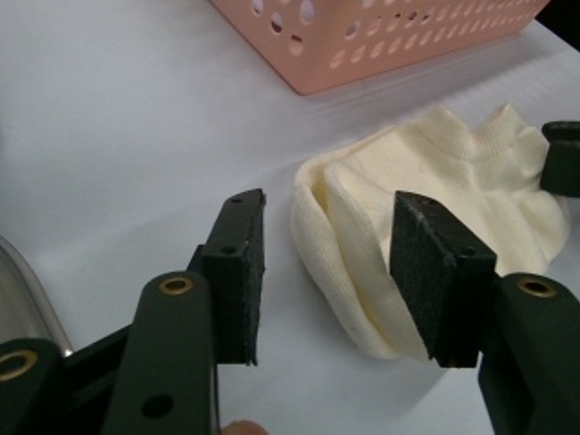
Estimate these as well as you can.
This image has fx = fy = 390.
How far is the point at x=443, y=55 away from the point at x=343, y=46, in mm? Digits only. 123
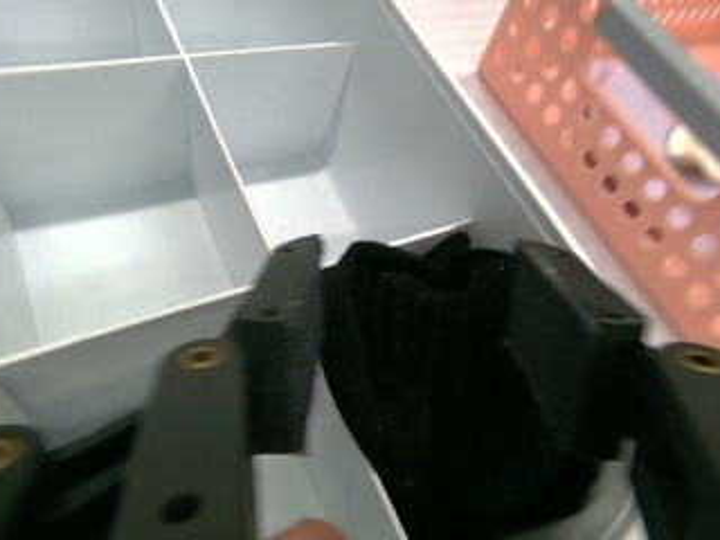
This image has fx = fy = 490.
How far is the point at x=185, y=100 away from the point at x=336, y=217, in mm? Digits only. 71
